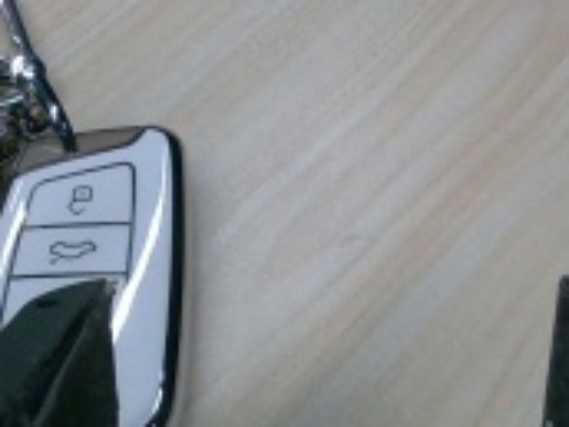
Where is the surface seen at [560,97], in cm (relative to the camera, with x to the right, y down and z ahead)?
(6.5, -2.7, 17.3)

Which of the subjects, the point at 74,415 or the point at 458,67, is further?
the point at 458,67

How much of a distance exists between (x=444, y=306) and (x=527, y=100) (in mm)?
58

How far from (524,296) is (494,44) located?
0.067 m

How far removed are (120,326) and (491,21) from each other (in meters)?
0.120

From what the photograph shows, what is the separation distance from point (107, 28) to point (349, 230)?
0.255 ft

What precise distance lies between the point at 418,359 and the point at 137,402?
55 mm

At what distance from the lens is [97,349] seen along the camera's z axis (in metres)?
0.087

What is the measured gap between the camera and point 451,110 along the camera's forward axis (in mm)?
170

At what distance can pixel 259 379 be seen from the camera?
0.448 ft

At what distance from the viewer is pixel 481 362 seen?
0.460ft

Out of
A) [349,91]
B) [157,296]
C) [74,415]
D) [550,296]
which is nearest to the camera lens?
[74,415]

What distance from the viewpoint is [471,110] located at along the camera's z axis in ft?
0.558

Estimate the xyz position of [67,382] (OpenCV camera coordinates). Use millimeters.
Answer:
(-24, 18, 77)

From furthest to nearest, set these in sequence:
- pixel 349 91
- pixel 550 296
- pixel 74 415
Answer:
pixel 349 91
pixel 550 296
pixel 74 415

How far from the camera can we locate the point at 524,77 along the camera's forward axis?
17.5cm

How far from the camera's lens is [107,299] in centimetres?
9.3

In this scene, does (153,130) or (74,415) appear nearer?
(74,415)

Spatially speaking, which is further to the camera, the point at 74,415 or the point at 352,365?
the point at 352,365

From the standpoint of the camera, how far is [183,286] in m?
0.132

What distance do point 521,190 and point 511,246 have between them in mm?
14

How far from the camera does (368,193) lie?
0.158 metres

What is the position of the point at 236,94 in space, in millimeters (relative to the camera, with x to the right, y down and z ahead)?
(-11, -27, 169)
